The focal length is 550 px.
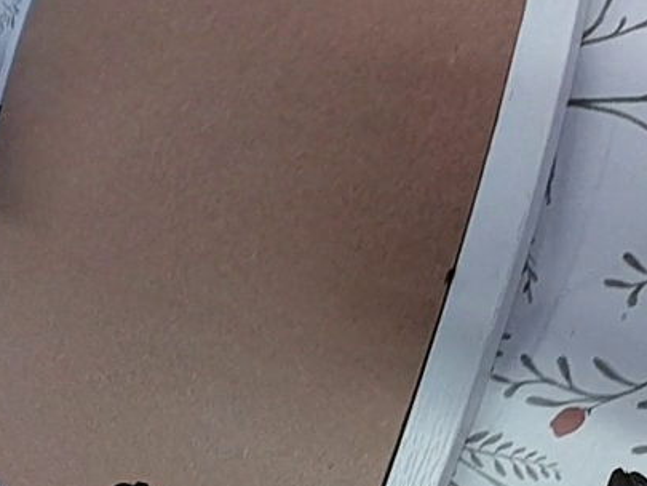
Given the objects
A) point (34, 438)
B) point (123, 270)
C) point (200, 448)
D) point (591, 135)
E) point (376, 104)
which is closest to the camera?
point (591, 135)

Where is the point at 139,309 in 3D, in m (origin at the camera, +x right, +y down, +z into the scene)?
(-0.075, 0.027, 0.213)

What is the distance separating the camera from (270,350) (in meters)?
0.18

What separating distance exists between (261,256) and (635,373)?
12.2cm

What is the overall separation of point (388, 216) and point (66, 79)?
0.20m

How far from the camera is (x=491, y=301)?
138mm

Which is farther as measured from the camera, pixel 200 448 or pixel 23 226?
pixel 23 226

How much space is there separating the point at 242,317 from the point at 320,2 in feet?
0.37

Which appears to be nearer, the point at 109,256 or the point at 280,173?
the point at 280,173

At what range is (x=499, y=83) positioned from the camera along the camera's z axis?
0.463 feet

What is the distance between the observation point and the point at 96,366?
0.23 metres

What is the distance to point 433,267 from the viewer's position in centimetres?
14.9

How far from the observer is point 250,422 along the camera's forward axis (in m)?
0.18

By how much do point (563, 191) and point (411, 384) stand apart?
0.228ft

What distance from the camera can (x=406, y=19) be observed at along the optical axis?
0.16 m

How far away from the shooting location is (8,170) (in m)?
0.29

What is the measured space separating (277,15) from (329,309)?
10.6 cm

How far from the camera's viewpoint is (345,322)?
0.16m

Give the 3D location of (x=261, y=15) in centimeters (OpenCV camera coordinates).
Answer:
(-2.4, -8.4, 19.0)

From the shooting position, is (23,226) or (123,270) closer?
(123,270)

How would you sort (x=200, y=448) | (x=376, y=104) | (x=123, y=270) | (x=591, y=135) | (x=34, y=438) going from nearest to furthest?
(x=591, y=135), (x=376, y=104), (x=200, y=448), (x=123, y=270), (x=34, y=438)

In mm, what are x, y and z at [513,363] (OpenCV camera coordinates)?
(54, 35, 146)

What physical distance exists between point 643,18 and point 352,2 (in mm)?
93
